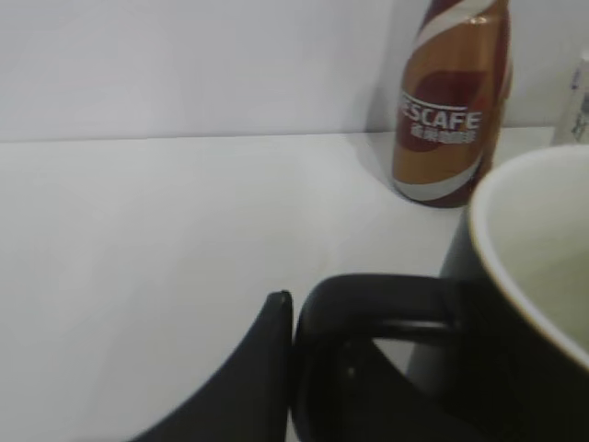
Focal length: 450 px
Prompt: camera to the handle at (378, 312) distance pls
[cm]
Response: 8.0

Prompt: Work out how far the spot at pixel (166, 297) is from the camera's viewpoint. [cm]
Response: 21.3

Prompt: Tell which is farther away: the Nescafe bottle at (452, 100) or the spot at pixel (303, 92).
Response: spot at pixel (303, 92)

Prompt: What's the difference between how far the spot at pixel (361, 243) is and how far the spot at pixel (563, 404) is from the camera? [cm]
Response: 17.5

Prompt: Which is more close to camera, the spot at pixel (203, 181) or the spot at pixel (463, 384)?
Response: spot at pixel (463, 384)

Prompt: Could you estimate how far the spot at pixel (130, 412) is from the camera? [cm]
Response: 16.7

